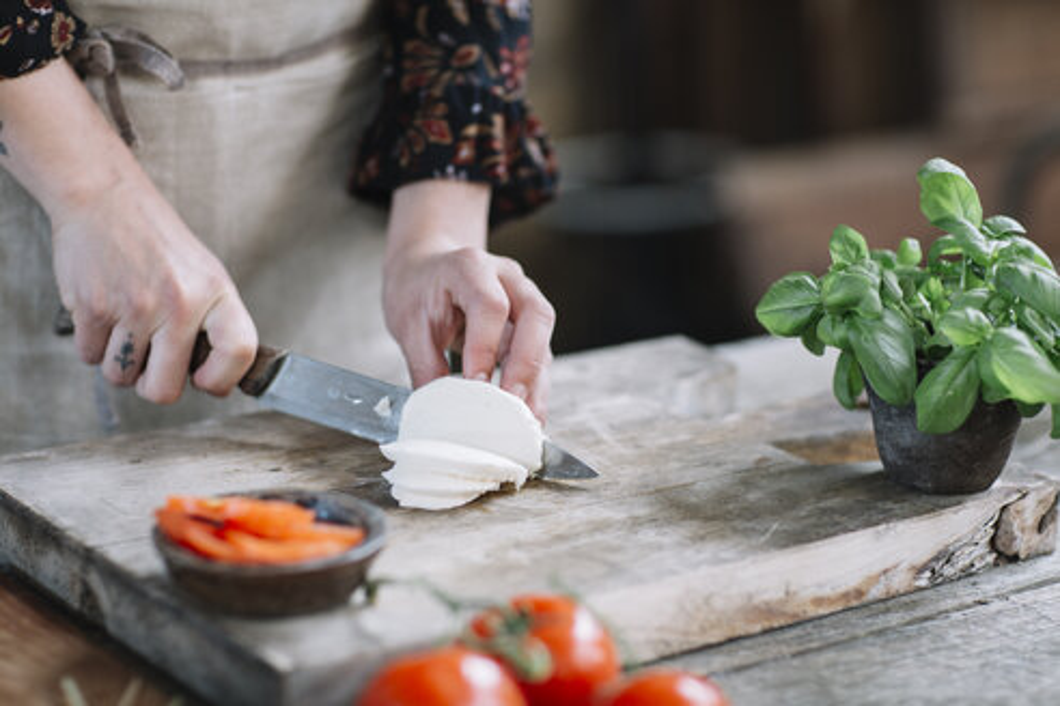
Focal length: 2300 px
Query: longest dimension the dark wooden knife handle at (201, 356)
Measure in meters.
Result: 0.14 metres
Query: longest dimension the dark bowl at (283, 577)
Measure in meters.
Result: 0.10 metres
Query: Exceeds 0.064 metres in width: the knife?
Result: no
